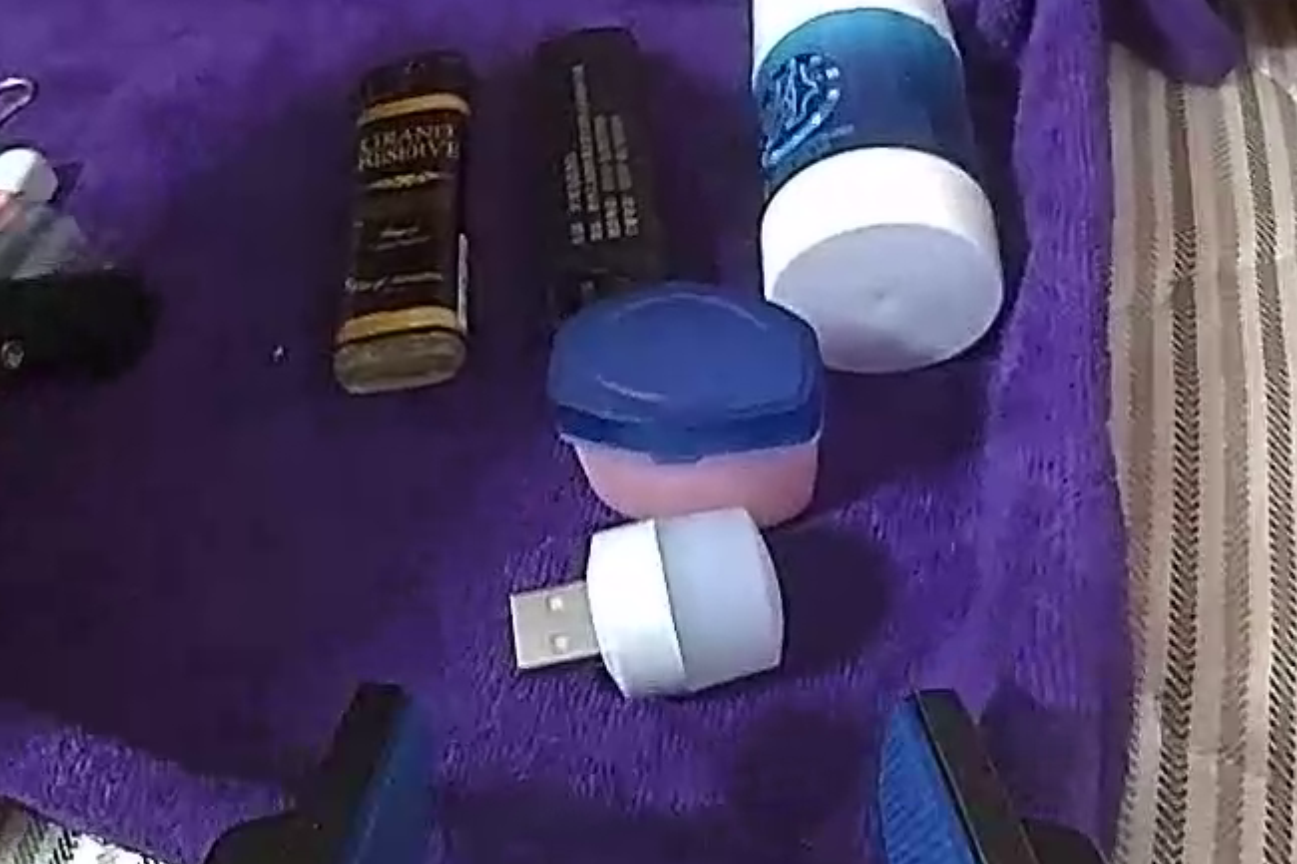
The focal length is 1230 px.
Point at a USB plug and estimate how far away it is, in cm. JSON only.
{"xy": [665, 599], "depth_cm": 15.2}
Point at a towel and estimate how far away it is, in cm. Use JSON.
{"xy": [156, 569], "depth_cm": 19.1}
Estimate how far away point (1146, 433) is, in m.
0.185
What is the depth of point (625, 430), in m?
0.158
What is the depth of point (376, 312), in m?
0.202
